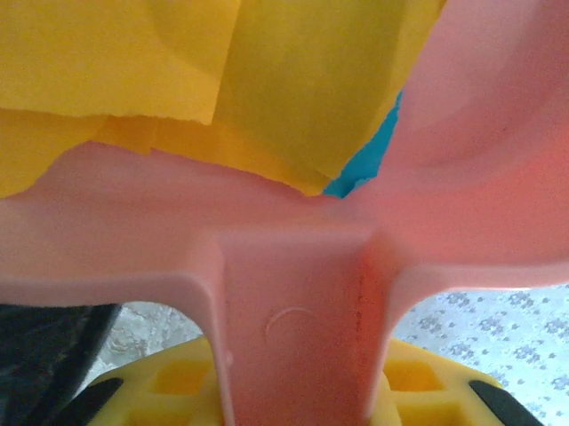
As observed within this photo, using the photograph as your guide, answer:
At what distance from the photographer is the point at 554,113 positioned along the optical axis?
0.07 meters

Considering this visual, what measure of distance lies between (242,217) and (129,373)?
0.04 metres

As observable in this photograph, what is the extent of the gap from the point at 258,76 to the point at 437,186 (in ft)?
0.14

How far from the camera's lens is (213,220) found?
0.06 m

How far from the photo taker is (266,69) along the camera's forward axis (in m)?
0.07

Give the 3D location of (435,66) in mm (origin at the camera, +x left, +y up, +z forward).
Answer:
(-30, 30, 70)

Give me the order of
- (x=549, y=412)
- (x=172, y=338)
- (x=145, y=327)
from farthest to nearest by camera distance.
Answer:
1. (x=549, y=412)
2. (x=172, y=338)
3. (x=145, y=327)

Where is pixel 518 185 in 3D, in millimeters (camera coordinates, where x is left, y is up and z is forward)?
(-44, 5, 66)

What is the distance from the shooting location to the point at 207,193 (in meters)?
0.06

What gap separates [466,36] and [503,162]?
0.086 feet

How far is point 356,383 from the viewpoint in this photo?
2.34 inches

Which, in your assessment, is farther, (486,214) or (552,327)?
(552,327)

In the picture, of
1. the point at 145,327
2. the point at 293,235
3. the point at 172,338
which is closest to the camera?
the point at 293,235

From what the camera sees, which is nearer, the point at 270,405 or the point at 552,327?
the point at 270,405

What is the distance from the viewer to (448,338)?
2.595 ft

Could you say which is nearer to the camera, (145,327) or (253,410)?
(253,410)

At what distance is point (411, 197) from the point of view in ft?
0.21

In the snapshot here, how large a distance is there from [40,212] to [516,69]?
0.305 ft

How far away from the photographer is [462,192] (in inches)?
2.63

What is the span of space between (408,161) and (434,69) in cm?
1.9

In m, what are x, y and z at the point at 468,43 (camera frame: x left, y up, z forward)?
(-0.036, 0.034, 0.069)

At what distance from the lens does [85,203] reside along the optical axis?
0.198 ft
